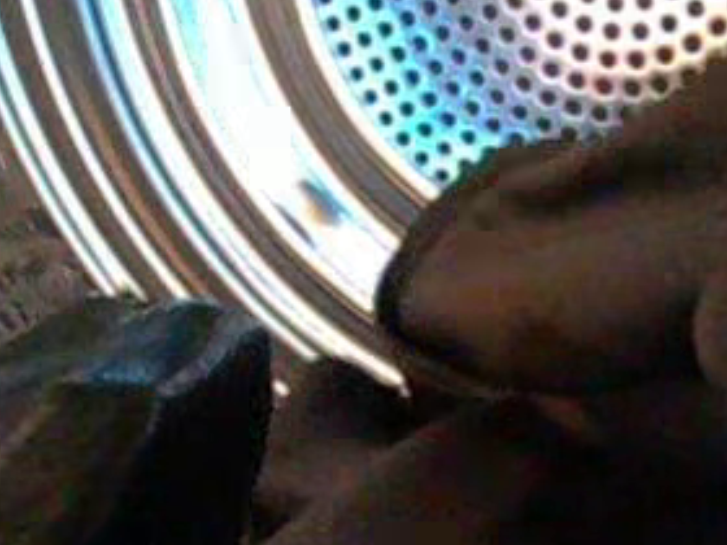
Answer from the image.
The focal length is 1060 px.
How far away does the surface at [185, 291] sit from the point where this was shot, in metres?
0.501
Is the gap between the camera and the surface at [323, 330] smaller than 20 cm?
no
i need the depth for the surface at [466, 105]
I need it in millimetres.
510
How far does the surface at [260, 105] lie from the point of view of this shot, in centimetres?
51.8
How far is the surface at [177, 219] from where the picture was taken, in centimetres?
50.7
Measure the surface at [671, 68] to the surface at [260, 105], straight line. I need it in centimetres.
19.5
